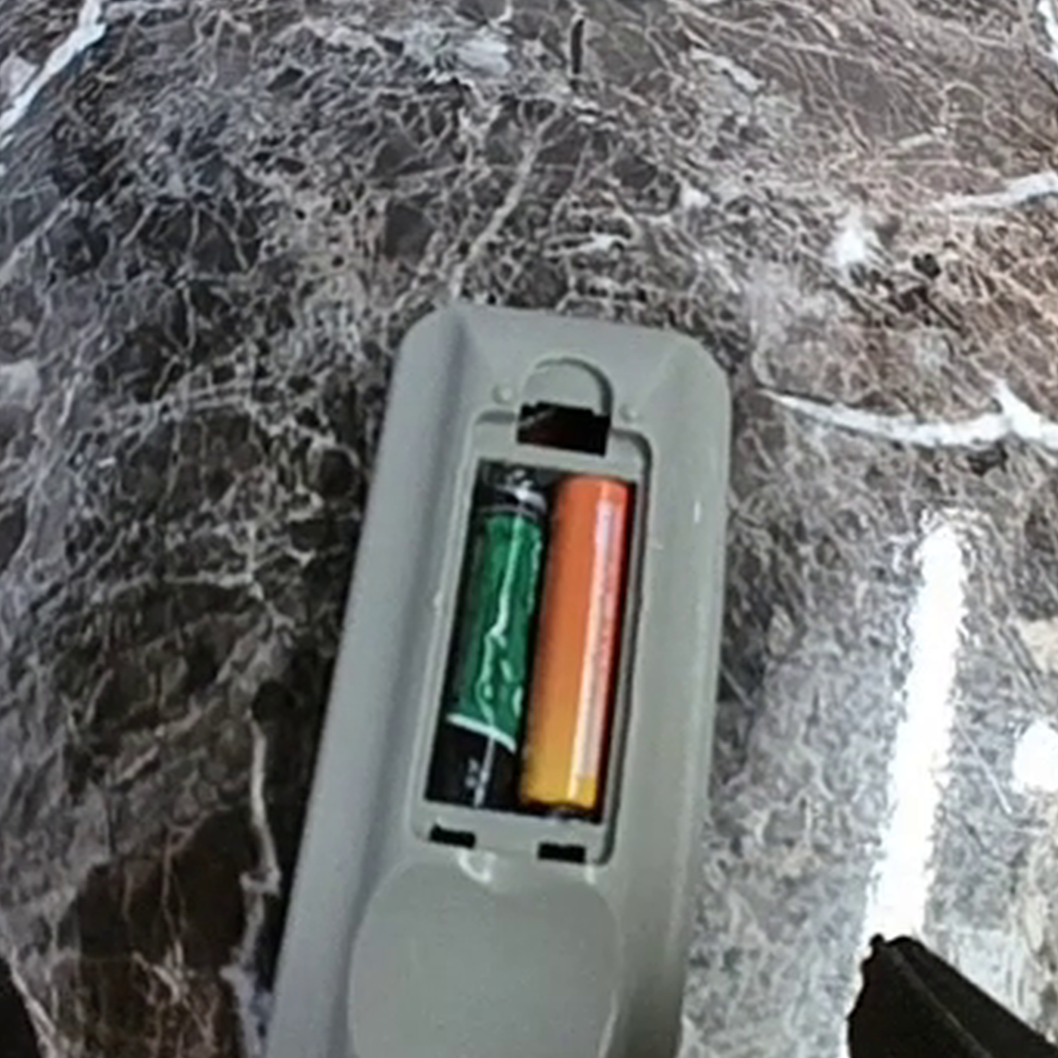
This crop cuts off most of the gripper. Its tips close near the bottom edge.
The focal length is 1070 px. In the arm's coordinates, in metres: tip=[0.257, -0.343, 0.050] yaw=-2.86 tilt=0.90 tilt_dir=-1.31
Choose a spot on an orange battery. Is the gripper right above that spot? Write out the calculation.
Orange battery: at (575, 668)
Going straight down, the gripper lands at: (442, 1011)
Offset right in the picture: about 0.016 m
Offset up in the picture: about 0.041 m
Picture right, in the arm's axes = (cos(yaw), sin(yaw)) = (cos(-2.86), sin(-2.86)) = (-0.961, -0.278)
Picture up, in the arm's axes = (-sin(yaw), cos(yaw)) = (0.278, -0.961)
Move = offset right * picture right + offset up * picture up = 0.016 * (-0.961, -0.278) + 0.041 * (0.278, -0.961) = (-0.004, -0.044) m
Goal = tip + move = (0.257, -0.343) + (-0.004, -0.044) = (0.253, -0.387) m
Length of the move = sqrt((-0.004)^2 + (-0.044)^2) = 0.044 m
Lined up (within 0.02 m)? 0.044 >= 0.02, so no
